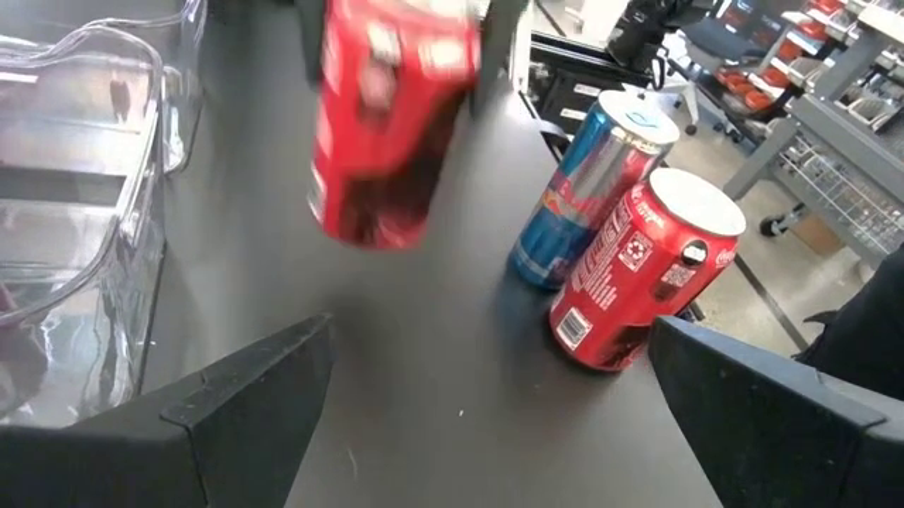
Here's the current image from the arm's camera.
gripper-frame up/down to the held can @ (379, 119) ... up by 5 centimeters
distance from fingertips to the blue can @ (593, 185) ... 19 centimeters
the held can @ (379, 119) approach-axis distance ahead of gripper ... 9 centimeters
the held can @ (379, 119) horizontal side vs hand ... left
